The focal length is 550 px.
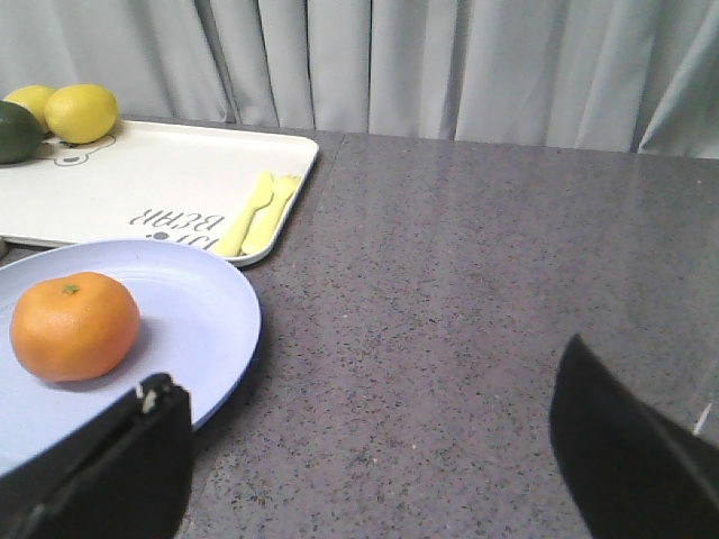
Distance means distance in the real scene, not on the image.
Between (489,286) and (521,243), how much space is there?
0.080 metres

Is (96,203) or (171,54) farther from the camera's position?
(171,54)

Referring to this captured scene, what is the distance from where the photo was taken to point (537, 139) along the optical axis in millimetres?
700

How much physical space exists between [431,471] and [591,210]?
1.186 ft

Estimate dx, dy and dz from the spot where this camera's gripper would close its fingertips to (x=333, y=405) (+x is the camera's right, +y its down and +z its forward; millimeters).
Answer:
(-18, 64, 239)

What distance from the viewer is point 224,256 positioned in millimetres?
466

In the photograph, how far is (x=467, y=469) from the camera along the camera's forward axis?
1.051 ft

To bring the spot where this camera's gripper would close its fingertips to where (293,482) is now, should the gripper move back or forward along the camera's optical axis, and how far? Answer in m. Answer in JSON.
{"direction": "forward", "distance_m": 0.195}

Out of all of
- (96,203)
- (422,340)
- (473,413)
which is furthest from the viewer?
(96,203)

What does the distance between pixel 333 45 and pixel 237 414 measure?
476 millimetres

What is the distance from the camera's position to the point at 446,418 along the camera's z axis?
350 mm

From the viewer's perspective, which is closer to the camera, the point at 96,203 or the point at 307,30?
the point at 96,203

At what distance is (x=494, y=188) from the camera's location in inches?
23.87

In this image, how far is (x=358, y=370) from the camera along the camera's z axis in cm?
38.1

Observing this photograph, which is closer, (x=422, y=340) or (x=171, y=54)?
(x=422, y=340)

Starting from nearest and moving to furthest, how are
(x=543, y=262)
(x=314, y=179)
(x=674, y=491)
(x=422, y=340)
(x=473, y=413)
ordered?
(x=674, y=491)
(x=473, y=413)
(x=422, y=340)
(x=543, y=262)
(x=314, y=179)

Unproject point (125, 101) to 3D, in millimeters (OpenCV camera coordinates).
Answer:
(-311, -209, 752)

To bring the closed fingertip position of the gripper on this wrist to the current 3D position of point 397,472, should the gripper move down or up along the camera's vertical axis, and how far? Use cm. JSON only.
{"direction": "down", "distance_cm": 9.1}

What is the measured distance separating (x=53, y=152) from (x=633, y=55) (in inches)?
26.20

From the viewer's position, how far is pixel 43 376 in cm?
34.5

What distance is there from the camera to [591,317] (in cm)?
43.2

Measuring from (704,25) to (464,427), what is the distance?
1.769 ft

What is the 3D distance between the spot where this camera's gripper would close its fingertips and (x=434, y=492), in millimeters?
220

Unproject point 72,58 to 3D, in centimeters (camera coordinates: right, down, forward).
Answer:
(-37.0, -25.8, 72.8)

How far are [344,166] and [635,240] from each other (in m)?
0.313

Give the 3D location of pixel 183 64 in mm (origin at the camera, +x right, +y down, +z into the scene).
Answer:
(-219, -244, 709)

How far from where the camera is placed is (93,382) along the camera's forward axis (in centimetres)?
36.7
